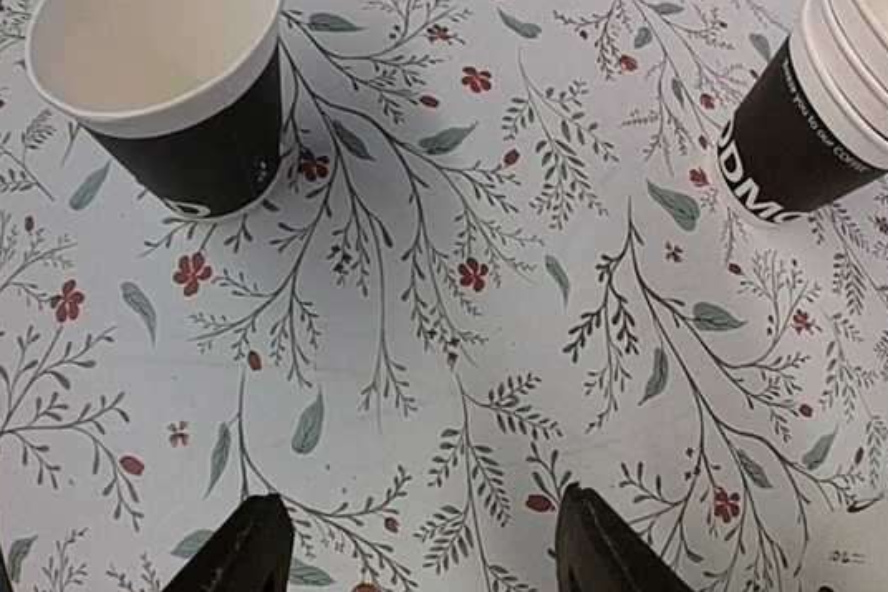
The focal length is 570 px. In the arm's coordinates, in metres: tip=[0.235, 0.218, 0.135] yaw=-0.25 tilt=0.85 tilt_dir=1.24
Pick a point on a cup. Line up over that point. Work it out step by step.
Cup: at (153, 37)
Where the gripper would land: (390, 488)
Error right in the image ~ -0.100 m
Error up in the image ~ 0.169 m
Image right, in the arm's axes = (cos(yaw), sin(yaw)) = (cos(-0.25), sin(-0.25)) = (0.969, -0.247)
Image up, in the arm's axes = (-sin(yaw), cos(yaw)) = (0.247, 0.969)
Move = error right * image right + error up * image up = -0.100 * (0.969, -0.247) + 0.169 * (0.247, 0.969) = (-0.055, 0.188) m
Goal = tip + move = (0.235, 0.218) + (-0.055, 0.188) = (0.180, 0.406) m
Distance to move = sqrt((-0.055)**2 + 0.188**2) = 0.196 m
Lined up before moving (within 0.02 m)? 0.196 >= 0.02, so no
